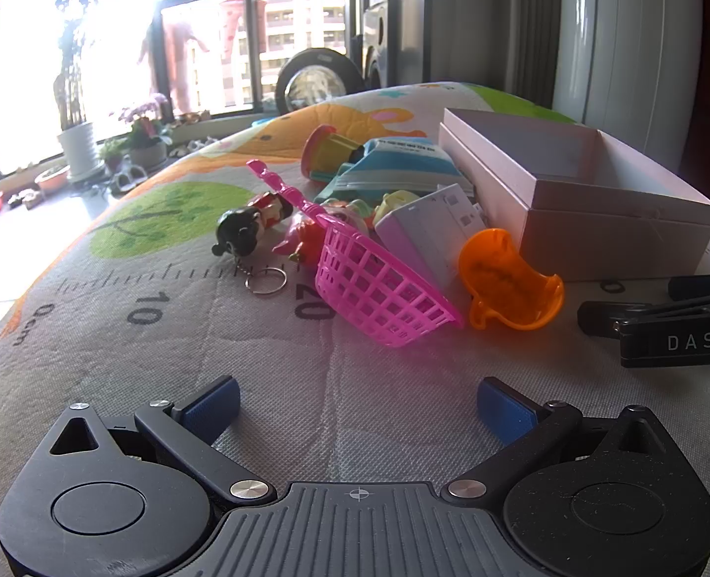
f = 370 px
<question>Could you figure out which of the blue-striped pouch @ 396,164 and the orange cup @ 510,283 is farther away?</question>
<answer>blue-striped pouch</answer>
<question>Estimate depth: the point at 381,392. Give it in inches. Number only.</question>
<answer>6.1</answer>
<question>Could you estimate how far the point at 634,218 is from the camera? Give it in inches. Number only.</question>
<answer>7.2</answer>
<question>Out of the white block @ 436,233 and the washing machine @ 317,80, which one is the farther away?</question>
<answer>washing machine</answer>
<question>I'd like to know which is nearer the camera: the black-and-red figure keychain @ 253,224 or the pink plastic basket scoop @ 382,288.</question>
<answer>pink plastic basket scoop</answer>
